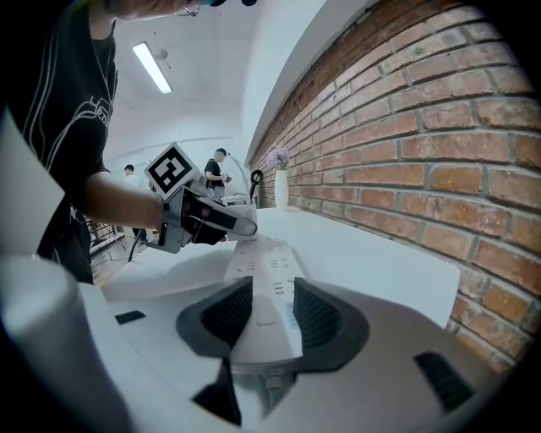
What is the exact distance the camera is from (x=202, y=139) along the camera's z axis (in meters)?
2.486

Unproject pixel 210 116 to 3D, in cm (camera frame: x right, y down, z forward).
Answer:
(-139.5, -237.5, 240.1)

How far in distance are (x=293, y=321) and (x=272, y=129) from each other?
4.282 ft

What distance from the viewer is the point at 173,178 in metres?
0.149

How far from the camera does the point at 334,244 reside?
0.877 feet

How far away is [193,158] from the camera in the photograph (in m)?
2.536

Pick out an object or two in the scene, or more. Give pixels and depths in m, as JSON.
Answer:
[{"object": "strip", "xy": [266, 270], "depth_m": 0.142}]

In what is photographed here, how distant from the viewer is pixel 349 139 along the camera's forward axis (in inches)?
13.09

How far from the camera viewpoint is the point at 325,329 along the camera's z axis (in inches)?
2.38

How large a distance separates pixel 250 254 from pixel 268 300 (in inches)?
2.70

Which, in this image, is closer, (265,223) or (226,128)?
(265,223)

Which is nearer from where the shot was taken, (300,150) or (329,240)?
(329,240)

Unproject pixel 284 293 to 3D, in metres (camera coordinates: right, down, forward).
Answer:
(0.015, 0.078, 0.117)

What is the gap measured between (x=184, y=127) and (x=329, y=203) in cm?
353.7

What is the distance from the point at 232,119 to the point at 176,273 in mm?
3459

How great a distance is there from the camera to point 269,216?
1.903 feet

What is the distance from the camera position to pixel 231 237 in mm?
209

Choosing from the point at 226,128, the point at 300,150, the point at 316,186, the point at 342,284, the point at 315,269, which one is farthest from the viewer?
the point at 226,128
